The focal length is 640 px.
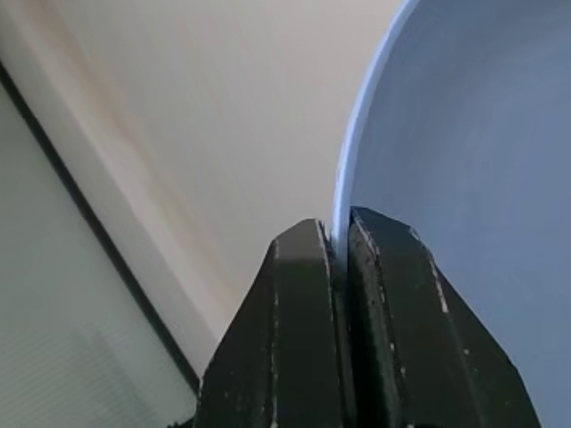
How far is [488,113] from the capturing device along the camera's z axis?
132 millimetres

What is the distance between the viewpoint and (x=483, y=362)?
2.64 inches

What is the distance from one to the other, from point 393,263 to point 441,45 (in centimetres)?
5.9

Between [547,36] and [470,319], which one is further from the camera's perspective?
[547,36]

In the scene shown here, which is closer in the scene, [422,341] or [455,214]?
[422,341]

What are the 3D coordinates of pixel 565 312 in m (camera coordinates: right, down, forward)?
(0.057, 0.020, 0.129)

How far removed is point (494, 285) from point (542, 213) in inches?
0.74

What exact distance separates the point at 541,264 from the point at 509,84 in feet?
0.126

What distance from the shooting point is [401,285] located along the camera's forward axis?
0.075 meters

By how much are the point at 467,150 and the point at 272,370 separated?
80 mm

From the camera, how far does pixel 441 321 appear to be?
0.071 m

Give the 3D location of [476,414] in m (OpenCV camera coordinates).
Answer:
(0.019, 0.020, 0.063)

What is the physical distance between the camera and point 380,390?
6.7 centimetres

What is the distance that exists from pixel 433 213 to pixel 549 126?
0.036 meters

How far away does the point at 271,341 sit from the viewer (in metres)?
0.068

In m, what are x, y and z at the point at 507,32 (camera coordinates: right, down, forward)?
(0.046, -0.038, 0.131)

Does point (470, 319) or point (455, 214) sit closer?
point (470, 319)

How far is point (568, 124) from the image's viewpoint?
13.8 cm

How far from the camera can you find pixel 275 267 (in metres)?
0.078

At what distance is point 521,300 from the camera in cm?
12.9
